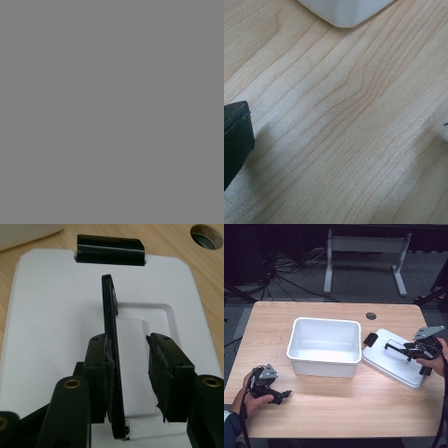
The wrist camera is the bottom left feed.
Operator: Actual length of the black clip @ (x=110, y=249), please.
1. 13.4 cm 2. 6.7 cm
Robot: 2. 6.7 cm
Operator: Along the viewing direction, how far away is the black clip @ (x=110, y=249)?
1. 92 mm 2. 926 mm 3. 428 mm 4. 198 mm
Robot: 4. 198 mm
